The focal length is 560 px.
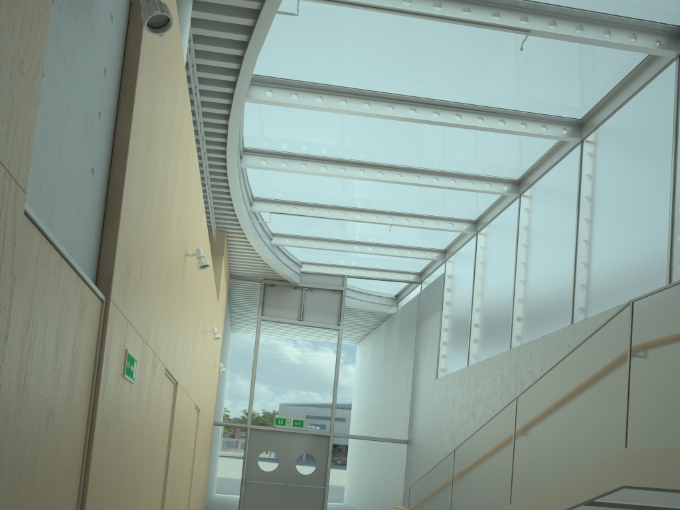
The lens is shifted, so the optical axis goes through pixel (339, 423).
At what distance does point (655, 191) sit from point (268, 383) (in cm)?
910

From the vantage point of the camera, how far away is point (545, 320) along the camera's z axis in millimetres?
8022

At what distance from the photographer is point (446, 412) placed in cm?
1147

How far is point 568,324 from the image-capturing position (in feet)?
24.4

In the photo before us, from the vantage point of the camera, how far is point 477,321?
34.3 feet

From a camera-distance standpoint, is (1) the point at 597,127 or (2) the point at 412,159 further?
(2) the point at 412,159

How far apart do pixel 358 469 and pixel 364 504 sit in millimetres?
860

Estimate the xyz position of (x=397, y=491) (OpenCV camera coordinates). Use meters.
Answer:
(1.41, 1.66, 13.82)

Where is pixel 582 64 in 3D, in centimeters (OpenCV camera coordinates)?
(273, -406, 637)

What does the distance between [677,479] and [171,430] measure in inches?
165

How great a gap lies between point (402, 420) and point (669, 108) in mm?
8857

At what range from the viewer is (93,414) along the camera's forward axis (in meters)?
2.57

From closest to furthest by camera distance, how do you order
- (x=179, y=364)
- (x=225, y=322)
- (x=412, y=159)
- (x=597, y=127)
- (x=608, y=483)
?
(x=608, y=483) → (x=179, y=364) → (x=597, y=127) → (x=412, y=159) → (x=225, y=322)

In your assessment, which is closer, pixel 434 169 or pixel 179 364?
pixel 179 364

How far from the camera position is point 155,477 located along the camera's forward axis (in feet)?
15.8

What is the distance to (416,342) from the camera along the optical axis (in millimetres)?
14038

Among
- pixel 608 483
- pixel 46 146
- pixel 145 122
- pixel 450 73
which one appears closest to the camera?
pixel 46 146

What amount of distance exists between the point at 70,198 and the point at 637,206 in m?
6.20

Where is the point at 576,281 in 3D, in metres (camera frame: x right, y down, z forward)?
(3.08, -1.85, 7.34)

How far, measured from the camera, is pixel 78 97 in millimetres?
2129

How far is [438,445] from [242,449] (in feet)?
15.1

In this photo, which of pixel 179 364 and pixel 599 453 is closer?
pixel 599 453

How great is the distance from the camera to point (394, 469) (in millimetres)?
13842
